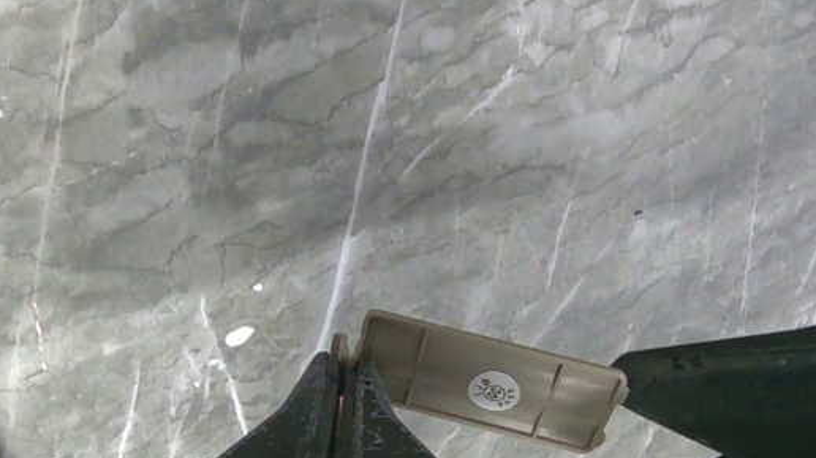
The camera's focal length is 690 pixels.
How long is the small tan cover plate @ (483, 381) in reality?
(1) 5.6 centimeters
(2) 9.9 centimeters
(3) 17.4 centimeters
1
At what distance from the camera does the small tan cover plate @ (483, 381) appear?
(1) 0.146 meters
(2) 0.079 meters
1
